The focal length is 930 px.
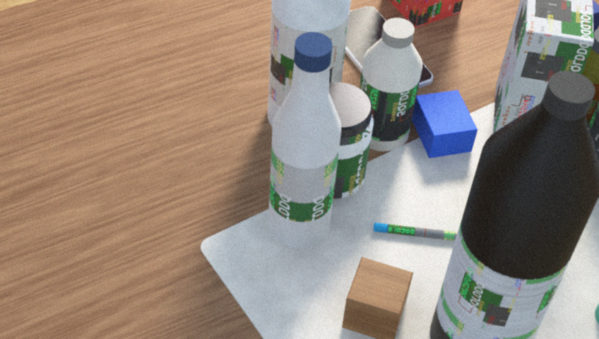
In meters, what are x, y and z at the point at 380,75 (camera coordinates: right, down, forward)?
(0.079, -0.091, 0.913)

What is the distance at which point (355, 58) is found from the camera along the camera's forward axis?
106.9cm

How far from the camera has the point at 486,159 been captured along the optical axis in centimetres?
66.1

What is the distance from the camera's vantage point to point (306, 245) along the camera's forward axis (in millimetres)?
895

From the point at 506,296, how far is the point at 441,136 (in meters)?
0.278

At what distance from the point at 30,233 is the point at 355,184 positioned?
318mm

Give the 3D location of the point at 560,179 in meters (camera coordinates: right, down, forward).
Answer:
(0.175, 0.006, 0.628)

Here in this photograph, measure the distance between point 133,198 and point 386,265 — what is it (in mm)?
267

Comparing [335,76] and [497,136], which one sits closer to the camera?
[497,136]

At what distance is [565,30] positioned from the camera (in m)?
0.882

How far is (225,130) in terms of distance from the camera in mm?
995

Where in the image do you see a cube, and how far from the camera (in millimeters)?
(376, 299), 804 millimeters

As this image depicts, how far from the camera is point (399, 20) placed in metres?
0.906

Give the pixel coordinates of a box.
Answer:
[541,53]

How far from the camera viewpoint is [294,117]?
2.563 feet

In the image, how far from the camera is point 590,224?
3.064 ft

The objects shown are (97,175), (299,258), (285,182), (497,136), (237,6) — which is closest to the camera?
(497,136)

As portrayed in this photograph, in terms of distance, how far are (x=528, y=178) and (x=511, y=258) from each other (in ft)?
0.247

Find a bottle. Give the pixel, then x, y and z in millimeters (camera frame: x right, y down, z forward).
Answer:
(522, 218), at (154, 34, 646)

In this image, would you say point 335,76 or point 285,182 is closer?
point 285,182
